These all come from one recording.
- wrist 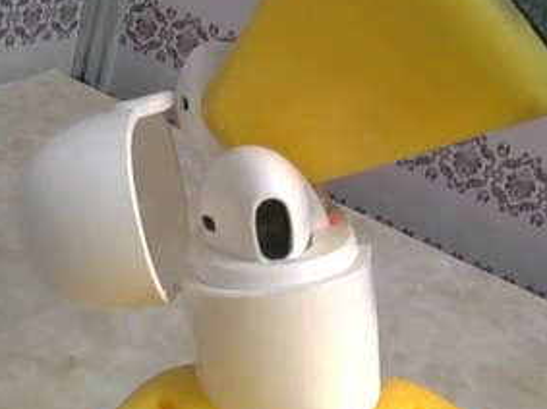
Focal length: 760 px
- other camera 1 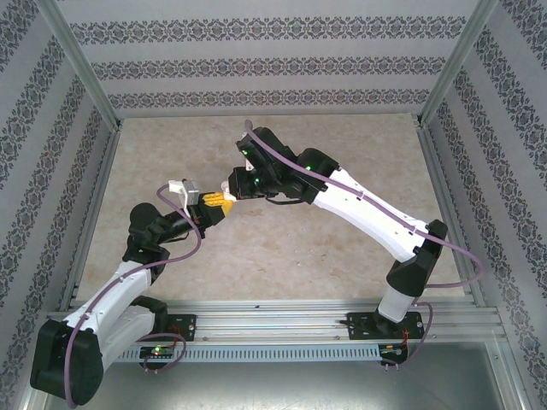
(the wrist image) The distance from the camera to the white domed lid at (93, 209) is 7.5 cm.
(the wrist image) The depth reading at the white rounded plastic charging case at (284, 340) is 7.6 cm.
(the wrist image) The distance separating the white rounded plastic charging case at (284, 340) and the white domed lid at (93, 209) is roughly 2.3 cm.
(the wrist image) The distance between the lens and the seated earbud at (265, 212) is 7.8 cm.
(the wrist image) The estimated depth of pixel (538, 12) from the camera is 6.7 cm.
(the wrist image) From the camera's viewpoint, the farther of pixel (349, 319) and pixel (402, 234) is pixel (402, 234).
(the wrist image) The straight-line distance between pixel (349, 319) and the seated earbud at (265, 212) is 1.4 cm.
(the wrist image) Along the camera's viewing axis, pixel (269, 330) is 7.6 cm out.
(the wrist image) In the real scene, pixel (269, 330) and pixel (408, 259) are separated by 66.9 cm, point to point.
